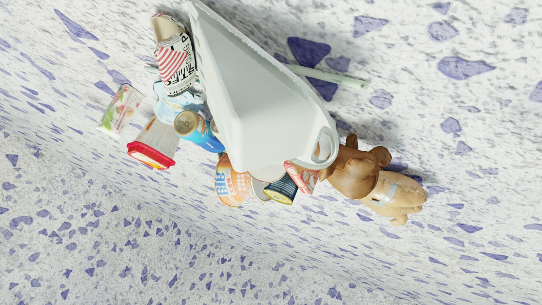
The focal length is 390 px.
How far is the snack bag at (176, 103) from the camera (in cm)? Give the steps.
Endpoints: (153, 106), (203, 106)
Physical span ~ 11.2 cm
Span in the image = 203 - 153 = 50 px
Distance = focal length * physical span / span in the image = 390 * 11.2 / 50 = 87.4 cm
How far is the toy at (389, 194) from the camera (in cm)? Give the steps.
Endpoints: (378, 178), (422, 208)
Physical span ~ 11.7 cm
Span in the image = sqrt((422 - 378)**2 + (208 - 178)**2) = 53 px
Distance = focal length * physical span / span in the image = 390 * 11.7 / 53 = 86.1 cm
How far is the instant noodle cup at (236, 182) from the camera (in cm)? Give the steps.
Endpoints: (217, 162), (270, 200)
Physical span ~ 16.8 cm
Span in the image = sqrt((270 - 217)**2 + (200 - 162)**2) = 65 px
Distance = focal length * physical span / span in the image = 390 * 16.8 / 65 = 100.8 cm
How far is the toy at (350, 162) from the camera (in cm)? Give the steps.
Endpoints: (382, 146), (350, 199)
Physical span ~ 11.0 cm
Span in the image = sqrt((382 - 350)**2 + (199 - 146)**2) = 62 px
Distance = focal length * physical span / span in the image = 390 * 11.0 / 62 = 69.2 cm
